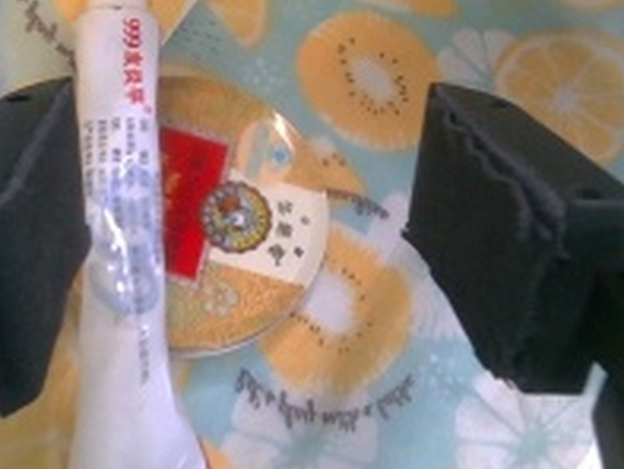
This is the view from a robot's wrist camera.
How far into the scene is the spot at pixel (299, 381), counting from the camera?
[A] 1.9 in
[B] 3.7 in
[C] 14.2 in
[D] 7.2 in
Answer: [D]
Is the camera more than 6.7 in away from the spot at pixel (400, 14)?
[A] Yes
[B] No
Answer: [A]
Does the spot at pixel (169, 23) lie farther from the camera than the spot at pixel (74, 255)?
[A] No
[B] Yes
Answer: [B]
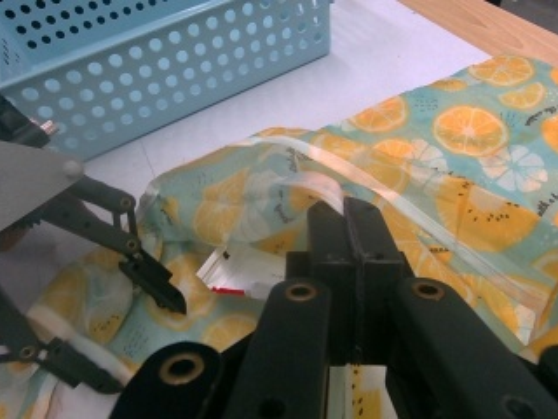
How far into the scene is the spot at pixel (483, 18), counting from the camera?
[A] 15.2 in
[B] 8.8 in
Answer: [A]
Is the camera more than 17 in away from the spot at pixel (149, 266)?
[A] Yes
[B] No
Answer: [B]
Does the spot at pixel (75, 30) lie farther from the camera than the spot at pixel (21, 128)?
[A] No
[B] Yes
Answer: [B]
